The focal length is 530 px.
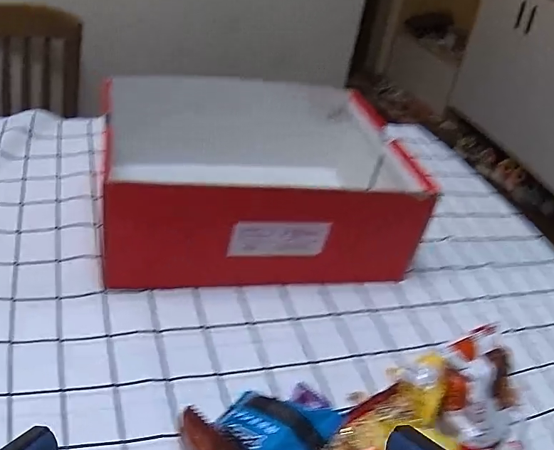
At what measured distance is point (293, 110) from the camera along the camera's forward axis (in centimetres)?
58.9

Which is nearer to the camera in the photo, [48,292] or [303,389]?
[303,389]

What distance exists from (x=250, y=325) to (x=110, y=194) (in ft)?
0.49

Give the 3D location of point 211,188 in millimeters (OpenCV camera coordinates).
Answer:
(-46, -26, 376)

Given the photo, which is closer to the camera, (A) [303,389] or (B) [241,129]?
(A) [303,389]

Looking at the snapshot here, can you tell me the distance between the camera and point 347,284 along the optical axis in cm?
48.2

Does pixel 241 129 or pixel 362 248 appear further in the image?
pixel 241 129

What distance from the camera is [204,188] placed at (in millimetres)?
374

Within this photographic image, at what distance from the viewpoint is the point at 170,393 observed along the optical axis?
1.141ft

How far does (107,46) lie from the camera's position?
1205mm

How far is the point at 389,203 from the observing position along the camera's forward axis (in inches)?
16.81

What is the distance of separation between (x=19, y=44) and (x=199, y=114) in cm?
78.0

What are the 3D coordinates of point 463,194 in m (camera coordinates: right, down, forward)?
(0.248, -0.046, 0.682)

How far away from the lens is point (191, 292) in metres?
0.43

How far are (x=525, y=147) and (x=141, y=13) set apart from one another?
6.069 ft

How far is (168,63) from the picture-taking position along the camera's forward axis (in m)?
1.30

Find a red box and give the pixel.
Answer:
[264, 186]

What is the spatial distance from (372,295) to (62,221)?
11.67 inches

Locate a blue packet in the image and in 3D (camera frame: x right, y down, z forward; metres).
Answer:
(275, 434), at (0.001, 0.118, 0.285)
